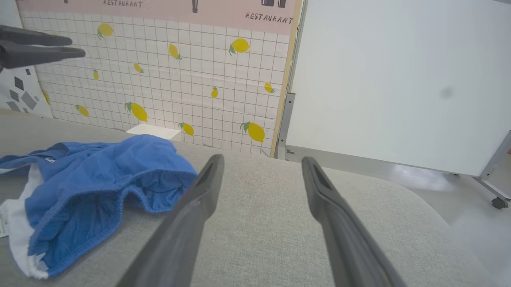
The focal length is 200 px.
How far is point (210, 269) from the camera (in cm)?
19.5
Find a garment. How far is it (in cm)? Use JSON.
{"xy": [88, 176], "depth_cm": 24.4}
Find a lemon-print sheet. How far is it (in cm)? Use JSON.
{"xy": [183, 76], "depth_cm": 85.2}
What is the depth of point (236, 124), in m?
0.91
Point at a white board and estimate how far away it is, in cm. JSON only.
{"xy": [401, 81], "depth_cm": 89.5}
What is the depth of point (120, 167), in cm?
26.4
